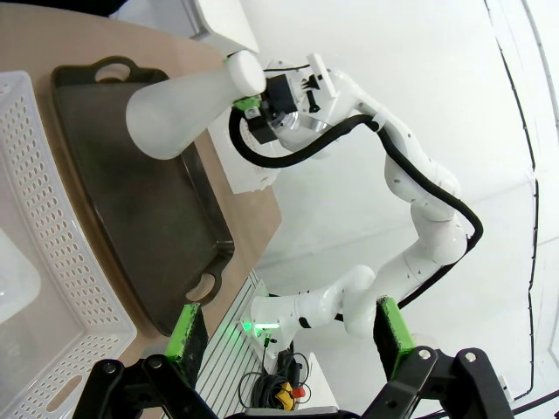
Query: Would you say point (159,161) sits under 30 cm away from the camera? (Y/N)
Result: N
